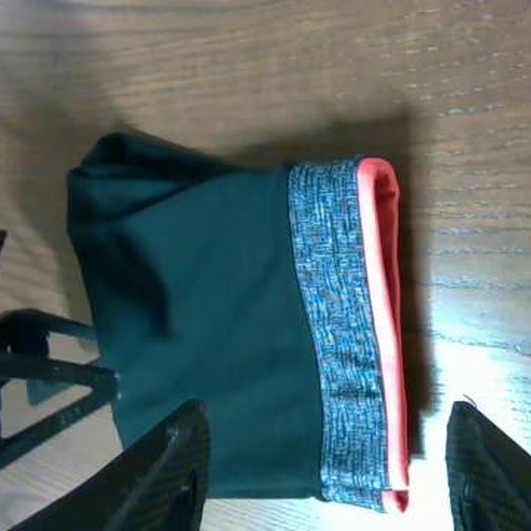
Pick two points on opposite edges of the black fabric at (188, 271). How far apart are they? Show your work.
Actual size ≈ 21.9 cm
Edge pixels: (169, 147), (223, 496)
Size in the image = √((223 - 169)² + (496 - 147)²) = 353 px
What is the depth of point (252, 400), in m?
0.27
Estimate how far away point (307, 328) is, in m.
0.25
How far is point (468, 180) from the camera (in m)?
0.23
